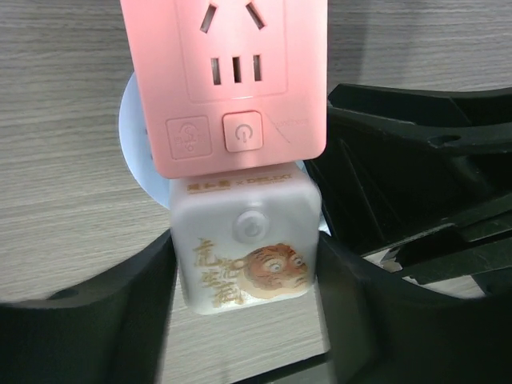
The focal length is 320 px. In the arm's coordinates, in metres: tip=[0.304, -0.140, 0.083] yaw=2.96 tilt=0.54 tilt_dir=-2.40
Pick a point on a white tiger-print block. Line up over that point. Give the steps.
White tiger-print block: at (245, 239)
Spot straight below the gripper: (249, 232)
Gap right in the picture ≈ -0.011 m
Gap up in the picture ≈ 0.018 m (as if seen from straight overhead; perspective puts the point's pixel below the landing spot)
Picture right, in the arm's axes = (cos(yaw), sin(yaw)) = (cos(2.96), sin(2.96)) = (-0.984, 0.181)
Picture up, in the arm's axes = (-sin(yaw), cos(yaw)) = (-0.181, -0.984)
Move = gap right × picture right + gap up × picture up = -0.011 × (-0.984, 0.181) + 0.018 × (-0.181, -0.984) = (0.008, -0.020) m
New position = tip + move = (0.304, -0.140) + (0.008, -0.020) = (0.312, -0.160) m
Distance to move = √(0.008² + (-0.020)²) = 0.022 m
Already lined up (within 0.02 m)? 0.022 ≥ 0.02, so no
